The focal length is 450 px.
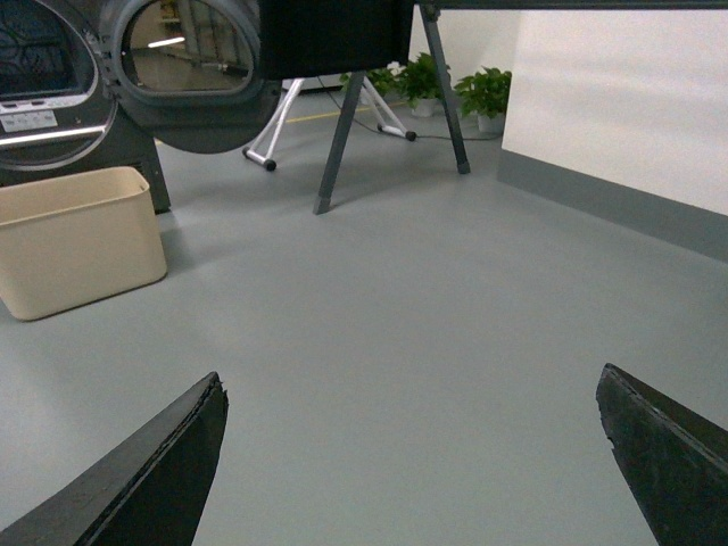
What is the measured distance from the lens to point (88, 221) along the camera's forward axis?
99.9 centimetres

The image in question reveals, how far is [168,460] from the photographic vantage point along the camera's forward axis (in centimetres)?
7.5

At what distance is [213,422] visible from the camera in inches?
3.63

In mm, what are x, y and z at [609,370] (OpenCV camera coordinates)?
(52, 20, 96)

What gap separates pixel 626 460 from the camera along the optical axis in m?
0.089

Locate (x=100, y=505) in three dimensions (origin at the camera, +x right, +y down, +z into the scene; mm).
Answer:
(-37, 32, 63)

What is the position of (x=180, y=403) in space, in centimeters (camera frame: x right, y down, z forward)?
(-3.6, 2.4, 8.7)

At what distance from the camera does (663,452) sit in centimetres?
8.0

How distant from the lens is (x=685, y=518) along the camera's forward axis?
0.250 ft

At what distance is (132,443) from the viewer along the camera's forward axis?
0.076 m

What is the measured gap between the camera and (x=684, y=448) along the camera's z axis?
0.075m

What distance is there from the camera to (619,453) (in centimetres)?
9.2
